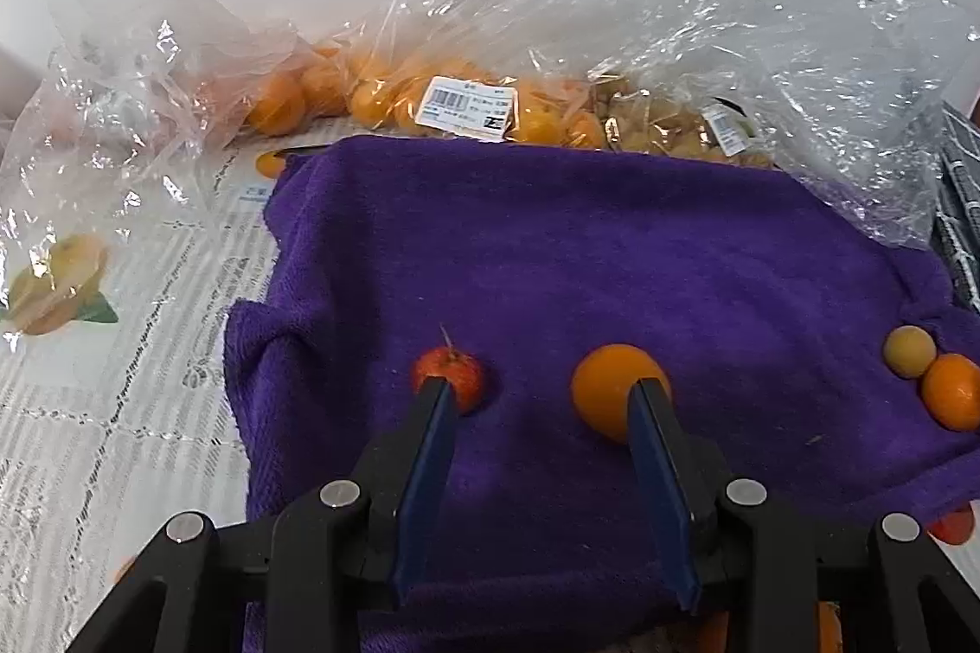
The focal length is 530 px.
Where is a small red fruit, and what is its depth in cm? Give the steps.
Location: (451, 357)
Endpoints: (422, 354), (478, 403)
Size in the image = √((478 − 422)² + (403 − 354)²) = 74 px
Real size ≈ 2.4 cm
Depth = focal length × real size / size in the image = 530 × 2.4 / 74 = 17.2 cm
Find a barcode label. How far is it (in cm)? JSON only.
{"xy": [461, 107], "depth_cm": 31.9}
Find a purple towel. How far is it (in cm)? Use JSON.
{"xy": [542, 255], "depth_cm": 24.8}
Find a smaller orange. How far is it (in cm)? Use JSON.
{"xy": [956, 388], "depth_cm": 18.3}
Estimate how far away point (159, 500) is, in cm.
12.2
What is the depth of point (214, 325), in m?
0.182
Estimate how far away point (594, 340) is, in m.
0.209
